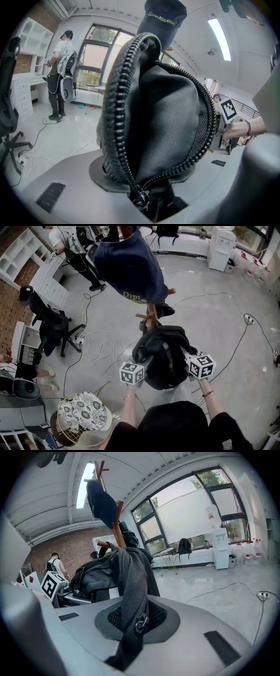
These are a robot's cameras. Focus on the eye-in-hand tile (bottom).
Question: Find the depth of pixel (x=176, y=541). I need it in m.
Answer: around 1.829 m

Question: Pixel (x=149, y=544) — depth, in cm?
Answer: around 249.0 cm

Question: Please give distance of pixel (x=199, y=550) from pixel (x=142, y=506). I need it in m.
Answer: around 2.368 m

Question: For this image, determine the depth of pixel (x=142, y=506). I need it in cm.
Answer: around 199.3 cm

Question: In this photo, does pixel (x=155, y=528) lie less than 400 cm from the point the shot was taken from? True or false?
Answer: true

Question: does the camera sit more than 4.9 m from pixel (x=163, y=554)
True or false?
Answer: false

